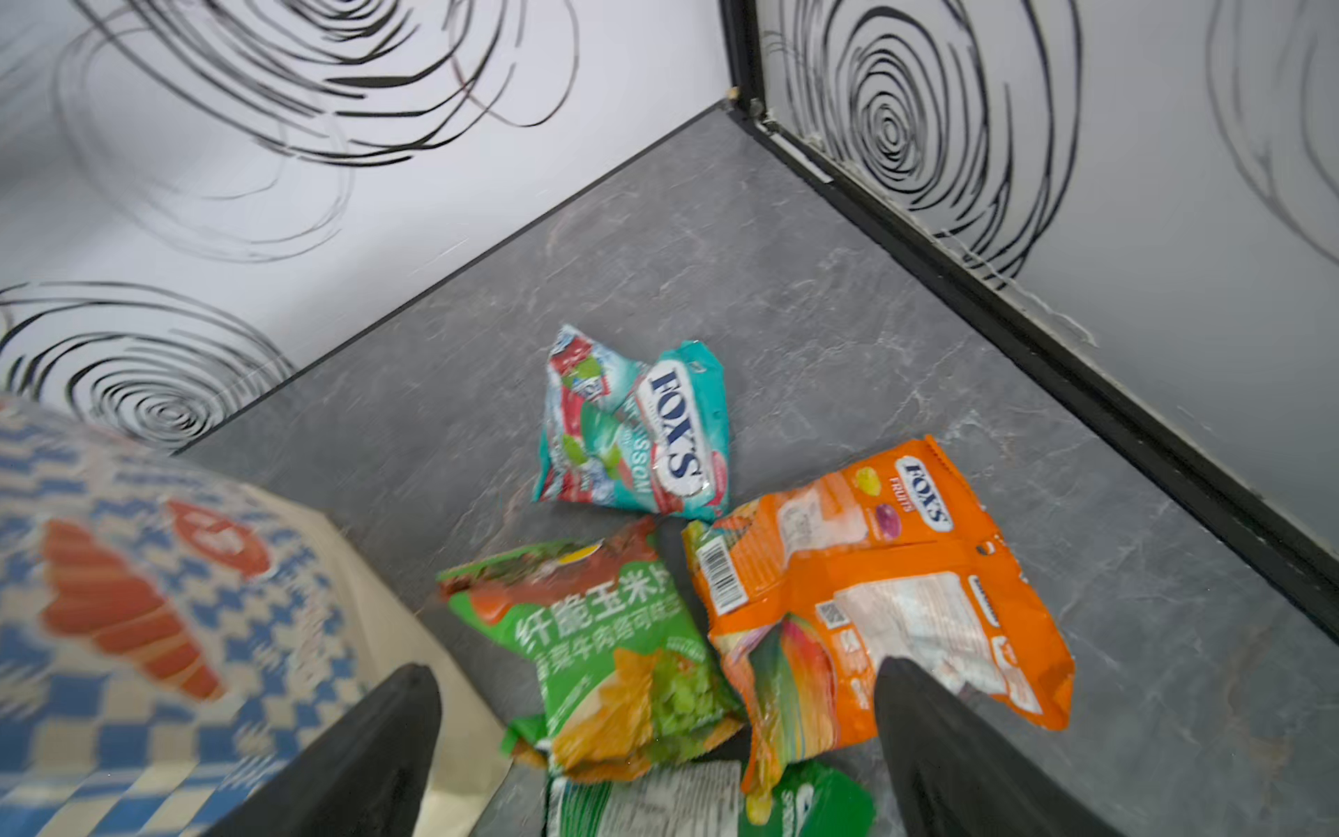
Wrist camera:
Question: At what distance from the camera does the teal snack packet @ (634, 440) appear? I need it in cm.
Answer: 29.2 centimeters

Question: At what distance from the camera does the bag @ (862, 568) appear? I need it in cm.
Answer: 22.7 centimeters

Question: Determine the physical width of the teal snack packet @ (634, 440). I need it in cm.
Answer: 12.6 centimeters

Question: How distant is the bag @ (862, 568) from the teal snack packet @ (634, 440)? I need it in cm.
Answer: 14.1 centimeters

